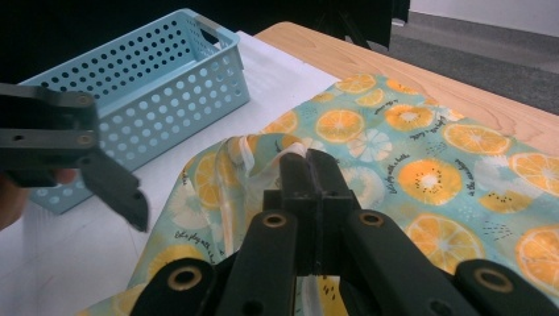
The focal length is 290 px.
The depth of the spot at pixel 83,240 is eleven inches.
The depth of the spot at pixel 194,79 is twelve inches.
The depth of the spot at pixel 169,107 is twelve inches.
The depth of the spot at pixel 504,87 is forty-five inches.
The depth of the spot at pixel 427,92 is thirteen inches.
The depth of the spot at pixel 418,138 is ten inches.
The spot at pixel 195,161 and the spot at pixel 504,87 sit about fifty-four inches from each other.
Relative to the camera, the spot at pixel 195,161 sits at a depth of ten inches.
